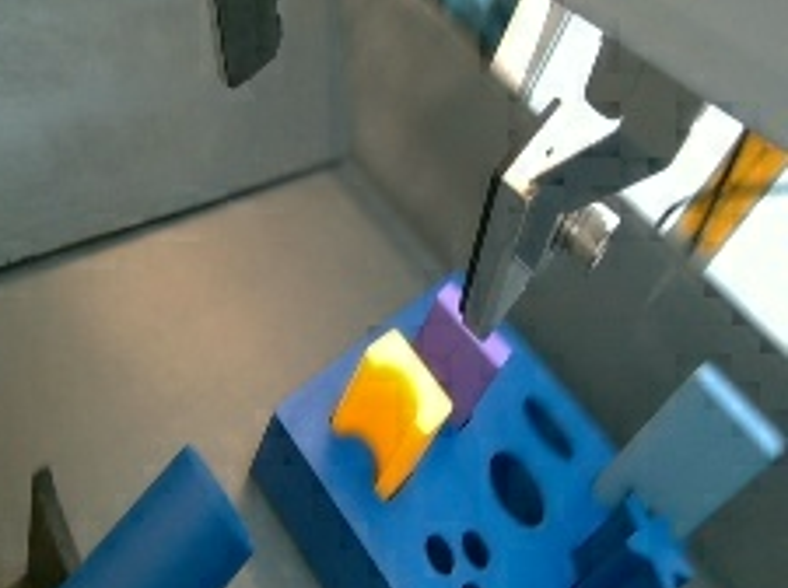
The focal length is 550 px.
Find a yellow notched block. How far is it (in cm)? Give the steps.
Location: (390, 400)
Opposite edges: (358, 437), (434, 380)
Size in the image = √((434 - 358)² + (437 - 380)²) = 95 px
True size ≈ 5.7 cm
Depth = focal length × true size / size in the image = 550 × 5.7 / 95 = 33.0 cm
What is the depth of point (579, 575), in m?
0.336
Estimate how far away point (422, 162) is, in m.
0.569
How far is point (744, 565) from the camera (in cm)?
44.4
